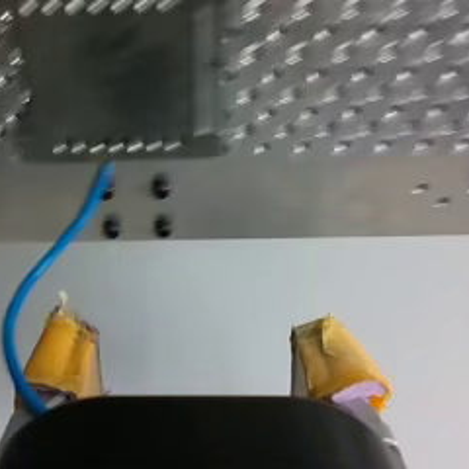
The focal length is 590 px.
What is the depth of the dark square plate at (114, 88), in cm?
26.8
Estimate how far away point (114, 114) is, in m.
0.280
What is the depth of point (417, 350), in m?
0.446
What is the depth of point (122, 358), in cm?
44.6
